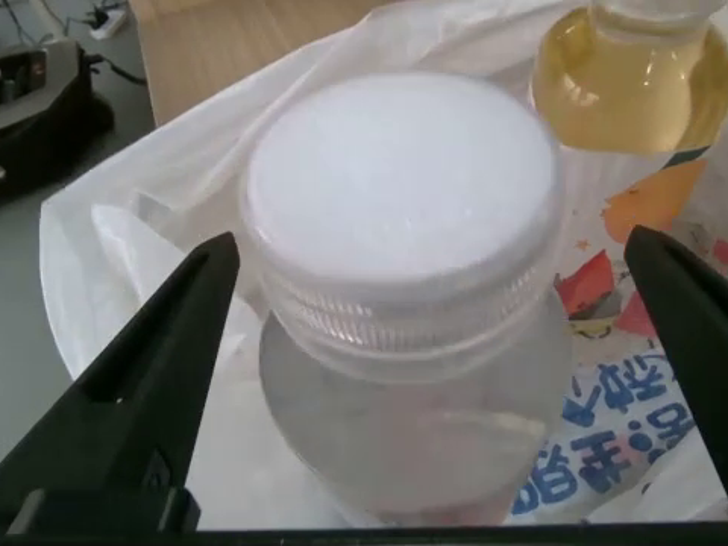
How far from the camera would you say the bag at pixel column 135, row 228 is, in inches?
8.3 in
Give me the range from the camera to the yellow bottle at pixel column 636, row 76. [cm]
15.0 cm
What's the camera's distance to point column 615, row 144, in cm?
16.0 cm
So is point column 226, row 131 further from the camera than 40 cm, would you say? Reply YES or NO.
NO
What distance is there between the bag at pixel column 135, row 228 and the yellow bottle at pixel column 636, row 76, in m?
0.193 m
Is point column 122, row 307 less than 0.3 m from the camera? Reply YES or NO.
YES
